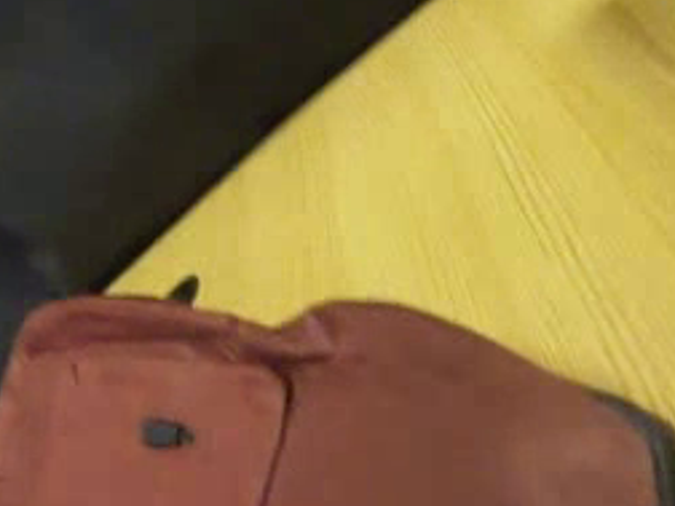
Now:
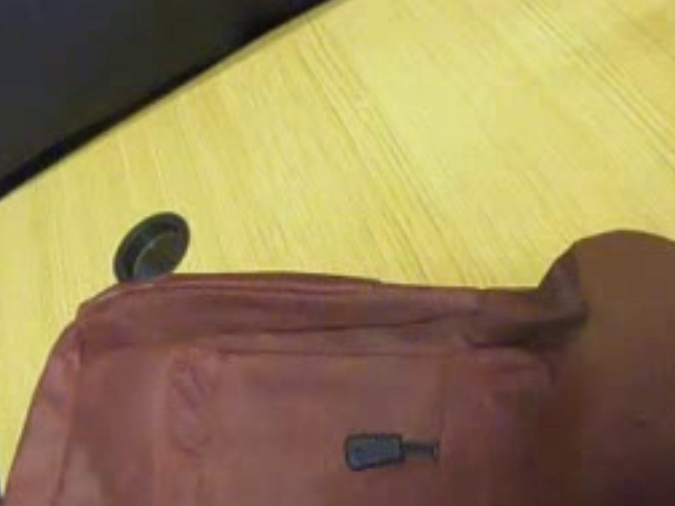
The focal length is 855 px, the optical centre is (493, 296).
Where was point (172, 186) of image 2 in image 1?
[201, 257]
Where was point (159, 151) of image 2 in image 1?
[199, 233]
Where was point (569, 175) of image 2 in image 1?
[433, 194]
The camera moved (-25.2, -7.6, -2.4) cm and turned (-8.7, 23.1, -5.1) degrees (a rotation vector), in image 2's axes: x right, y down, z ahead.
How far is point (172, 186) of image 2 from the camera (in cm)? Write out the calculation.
In image 1: (201, 257)
Lens distortion: too large to triangulate
Estimated depth ≈ 52.5 cm
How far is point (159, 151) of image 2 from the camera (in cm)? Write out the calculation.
In image 1: (199, 233)
Lens distortion: too large to triangulate
Estimated depth ≈ 54.4 cm
